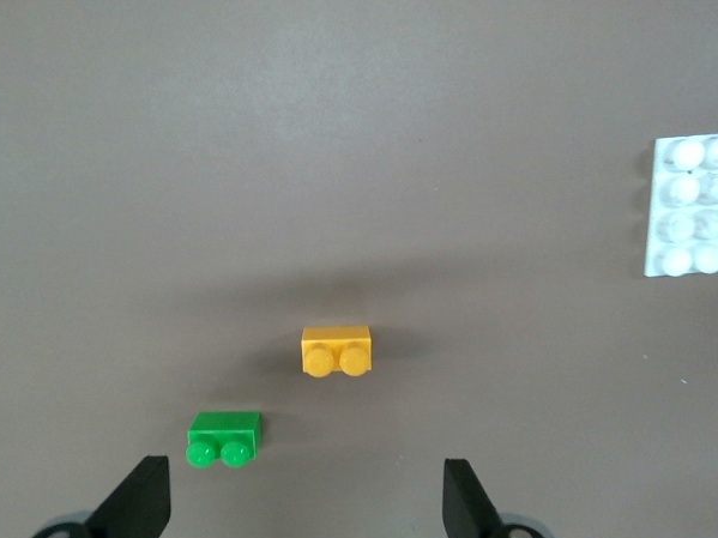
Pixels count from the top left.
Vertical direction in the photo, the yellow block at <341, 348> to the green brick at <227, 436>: down.
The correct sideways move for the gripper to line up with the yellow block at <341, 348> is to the right.
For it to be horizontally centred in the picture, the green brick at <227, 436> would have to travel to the right.
